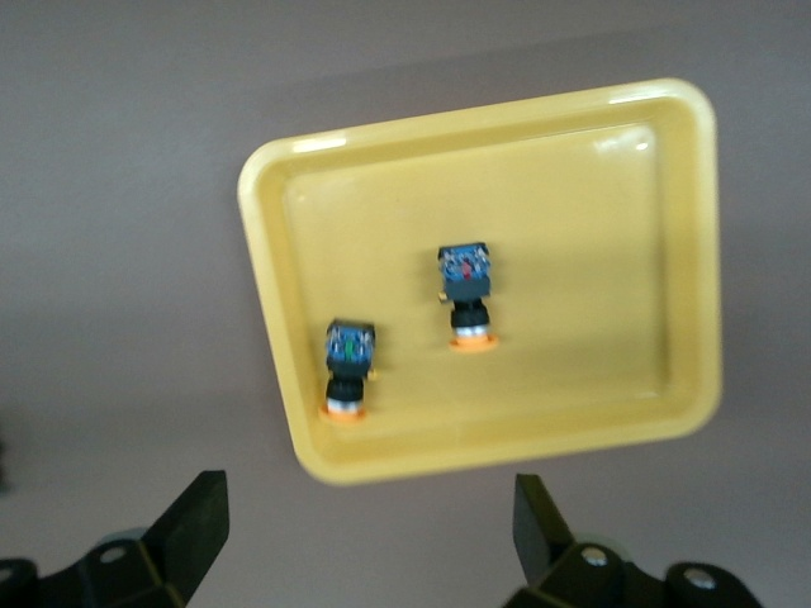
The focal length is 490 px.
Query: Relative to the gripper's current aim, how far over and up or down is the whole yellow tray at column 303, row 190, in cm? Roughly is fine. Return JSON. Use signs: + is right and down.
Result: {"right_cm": -7, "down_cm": -12}
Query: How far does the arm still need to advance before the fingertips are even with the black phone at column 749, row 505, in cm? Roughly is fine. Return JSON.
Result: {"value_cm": null}
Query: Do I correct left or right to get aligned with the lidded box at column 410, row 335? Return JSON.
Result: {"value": null}
